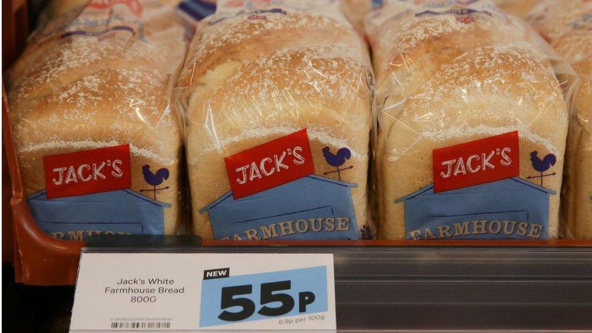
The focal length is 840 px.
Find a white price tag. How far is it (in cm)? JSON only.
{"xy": [205, 292], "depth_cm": 44.5}
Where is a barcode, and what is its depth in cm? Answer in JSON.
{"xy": [140, 324], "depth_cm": 43.4}
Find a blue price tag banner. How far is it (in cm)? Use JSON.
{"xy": [264, 296], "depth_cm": 44.4}
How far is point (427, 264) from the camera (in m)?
0.465
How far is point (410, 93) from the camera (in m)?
0.523
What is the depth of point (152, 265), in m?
0.455
